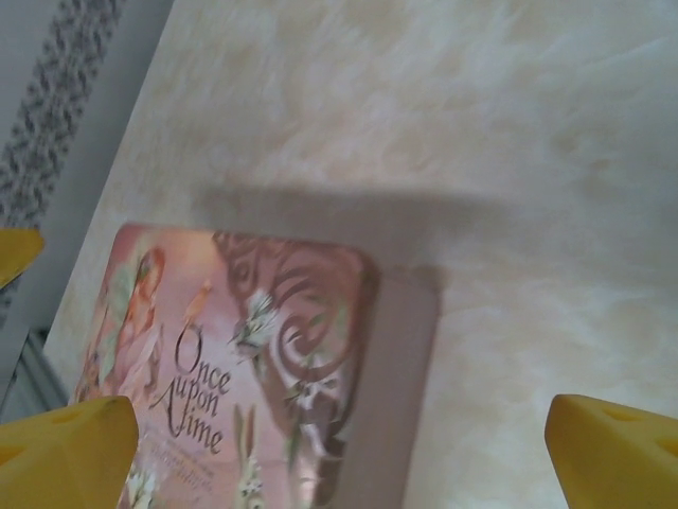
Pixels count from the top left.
The depth of the spot at (159, 278) is 27.2 centimeters.
Looking through the camera, the spot at (70, 378) is about 51.1 centimeters away.
From the spot at (159, 278) to the spot at (402, 163) it is 17.7 centimeters.
The estimated depth of the spot at (402, 163) from the camera is 27.9 centimeters.
The spot at (245, 225) appears at a camera distance of 36.7 centimeters.
The z-distance from the camera to the spot at (170, 413) is 23.4 centimeters.
The range offset of the spot at (186, 67) beyond the spot at (571, 73) is 28.3 centimeters.
